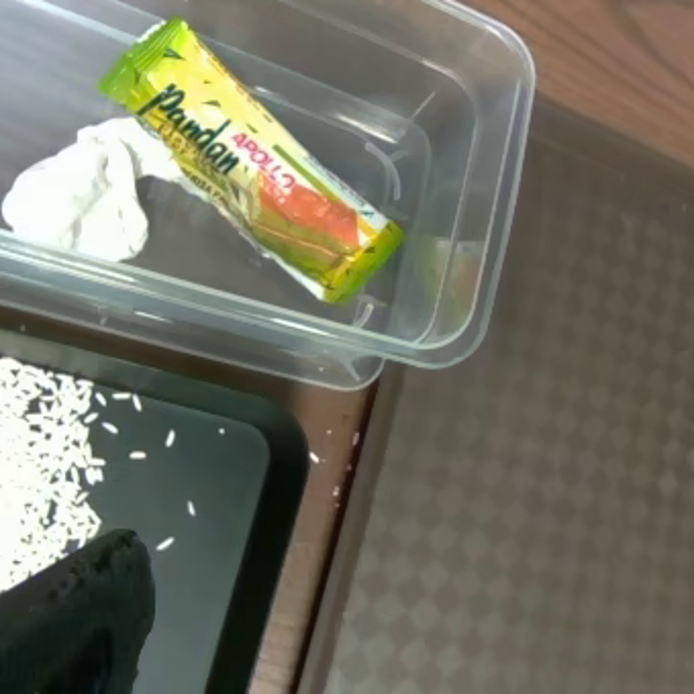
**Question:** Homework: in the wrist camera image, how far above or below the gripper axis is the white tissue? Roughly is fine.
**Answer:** Up by 3 mm.

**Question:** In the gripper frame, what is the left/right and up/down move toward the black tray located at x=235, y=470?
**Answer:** Left by 84 mm and down by 110 mm.

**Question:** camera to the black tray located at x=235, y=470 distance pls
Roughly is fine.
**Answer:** 288 mm.

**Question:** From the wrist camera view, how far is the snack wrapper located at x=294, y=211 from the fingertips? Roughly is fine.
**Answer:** 227 mm.

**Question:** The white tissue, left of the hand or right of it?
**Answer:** Left.

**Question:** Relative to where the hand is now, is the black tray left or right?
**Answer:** Left.

